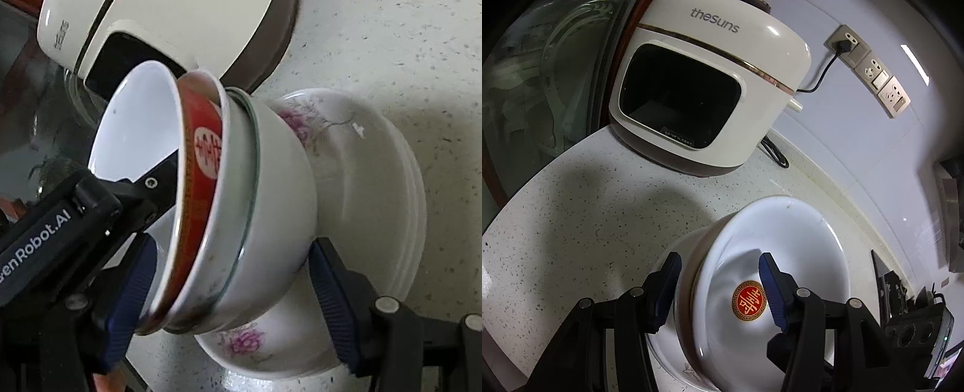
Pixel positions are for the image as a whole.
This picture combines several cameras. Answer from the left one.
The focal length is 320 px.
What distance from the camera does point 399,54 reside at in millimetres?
150

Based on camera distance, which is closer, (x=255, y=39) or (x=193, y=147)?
(x=193, y=147)

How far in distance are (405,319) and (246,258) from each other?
0.162 ft

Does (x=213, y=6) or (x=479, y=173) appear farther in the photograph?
(x=213, y=6)

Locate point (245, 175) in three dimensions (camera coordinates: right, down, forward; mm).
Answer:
(1, -6, 94)

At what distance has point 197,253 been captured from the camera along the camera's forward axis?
9.0 cm

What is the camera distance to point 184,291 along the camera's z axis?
90 millimetres

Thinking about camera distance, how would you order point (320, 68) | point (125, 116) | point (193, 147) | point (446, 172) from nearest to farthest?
point (193, 147), point (446, 172), point (125, 116), point (320, 68)

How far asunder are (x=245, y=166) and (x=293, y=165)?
0.020 m

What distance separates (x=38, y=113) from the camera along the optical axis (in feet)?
1.439

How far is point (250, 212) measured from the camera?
0.304 ft

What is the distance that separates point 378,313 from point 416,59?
0.136 m

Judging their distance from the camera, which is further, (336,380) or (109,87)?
(109,87)

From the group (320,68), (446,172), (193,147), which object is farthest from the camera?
(320,68)

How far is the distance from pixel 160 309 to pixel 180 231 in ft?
0.092

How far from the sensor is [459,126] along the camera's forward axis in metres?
0.113

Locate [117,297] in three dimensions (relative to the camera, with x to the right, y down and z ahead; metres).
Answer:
(-0.032, 0.027, 0.075)

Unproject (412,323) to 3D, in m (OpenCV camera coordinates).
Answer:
(0.044, 0.034, 0.068)

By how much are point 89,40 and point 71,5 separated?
30mm

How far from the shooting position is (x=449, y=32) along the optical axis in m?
0.124

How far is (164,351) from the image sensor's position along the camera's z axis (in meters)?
0.236

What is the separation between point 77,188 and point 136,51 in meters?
0.130

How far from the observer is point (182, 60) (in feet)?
0.641
